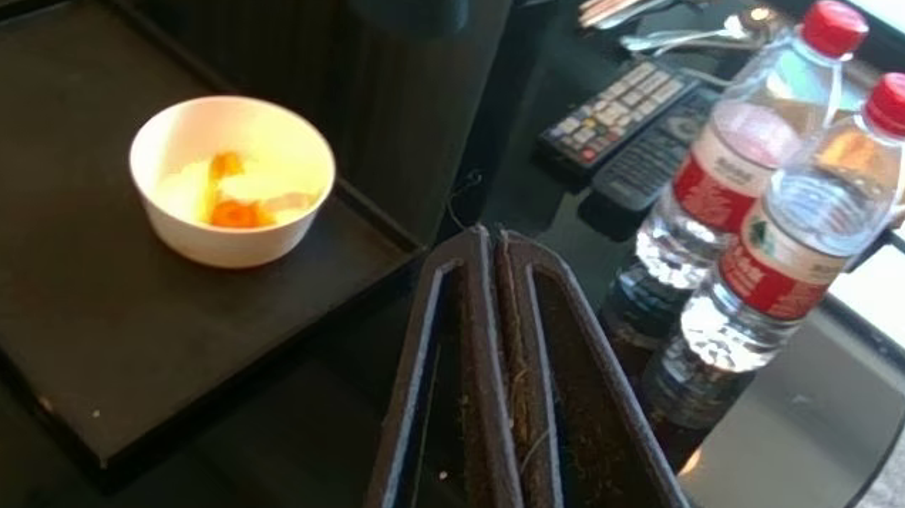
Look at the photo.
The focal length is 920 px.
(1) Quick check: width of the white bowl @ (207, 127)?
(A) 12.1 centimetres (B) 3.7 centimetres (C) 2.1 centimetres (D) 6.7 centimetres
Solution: A
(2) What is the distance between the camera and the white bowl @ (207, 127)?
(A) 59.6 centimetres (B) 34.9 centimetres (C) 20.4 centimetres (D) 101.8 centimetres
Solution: A
